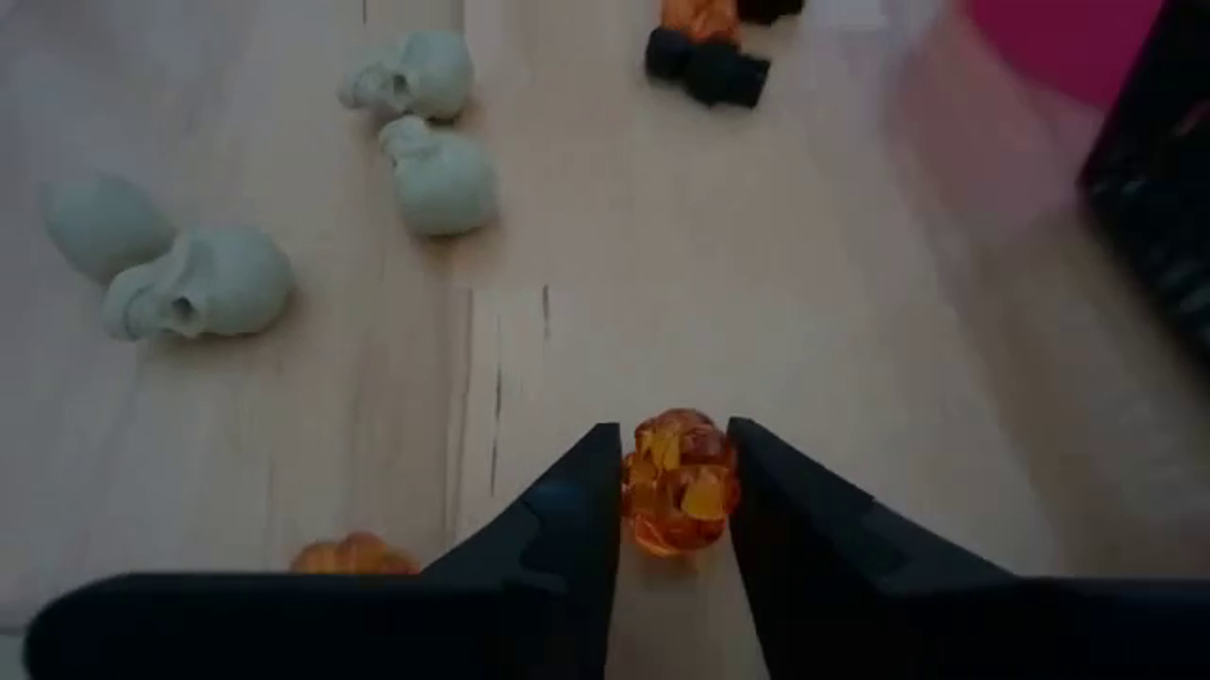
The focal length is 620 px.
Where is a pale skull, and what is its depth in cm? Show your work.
Location: (212, 289)
Edge pixels: (195, 231), (198, 335)
Size in the image = √((198 - 195)² + (335 - 231)²) = 104 px
True size ≈ 2.1 cm
Distance = focal length · true size / size in the image = 620 · 2.1 / 104 = 12.5 cm
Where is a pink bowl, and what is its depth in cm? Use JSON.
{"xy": [1069, 40], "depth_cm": 17.0}
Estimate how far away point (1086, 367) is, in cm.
13.1
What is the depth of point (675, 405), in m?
0.12
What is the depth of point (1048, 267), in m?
0.14
